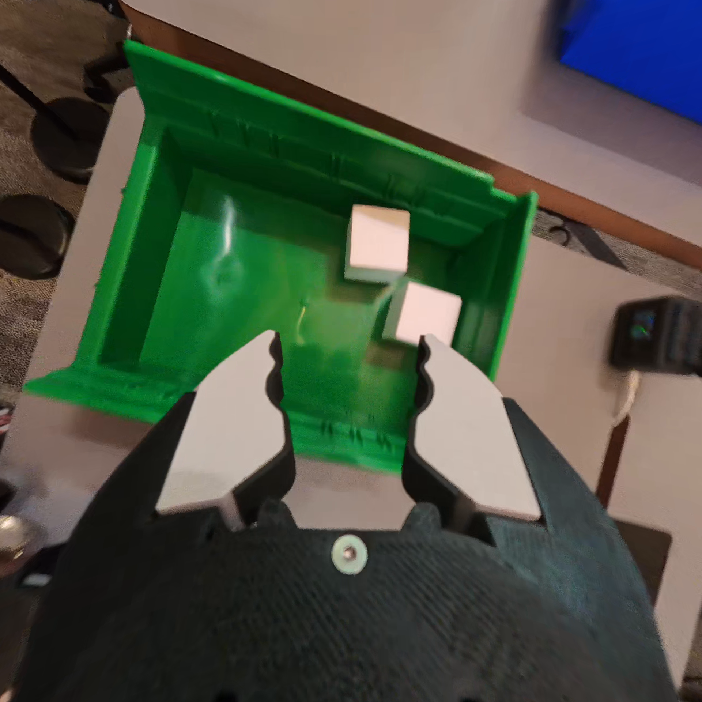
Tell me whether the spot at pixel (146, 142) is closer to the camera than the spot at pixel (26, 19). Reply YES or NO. YES.
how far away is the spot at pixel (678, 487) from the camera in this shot Roughly 34.5 centimeters from the viewpoint.
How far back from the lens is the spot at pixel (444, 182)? Close to 21.6 centimeters.
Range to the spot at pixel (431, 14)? Somewhere near 26.3 centimeters.
